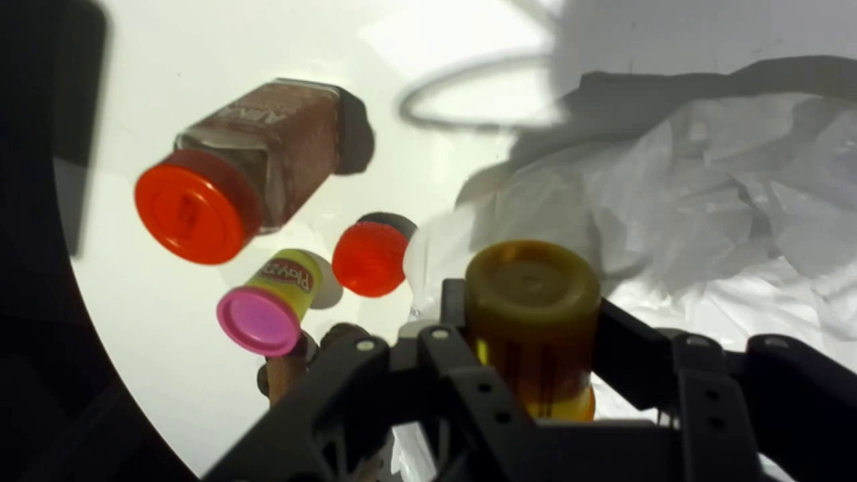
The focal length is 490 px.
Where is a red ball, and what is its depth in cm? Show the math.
Position in the image: (369, 260)
Endpoints: (365, 296), (372, 222)
Size in the image = √((372 - 365)² + (296 - 222)²) = 74 px
Actual size ≈ 4.1 cm
Distance from the camera = focal length × actual size / size in the image = 490 × 4.1 / 74 = 27.1 cm
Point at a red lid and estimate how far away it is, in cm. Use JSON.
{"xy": [195, 207], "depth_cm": 17.6}
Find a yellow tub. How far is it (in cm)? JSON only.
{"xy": [535, 281], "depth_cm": 15.2}
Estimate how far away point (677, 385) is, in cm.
9.8
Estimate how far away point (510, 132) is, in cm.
24.9
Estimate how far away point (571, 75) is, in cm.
22.6
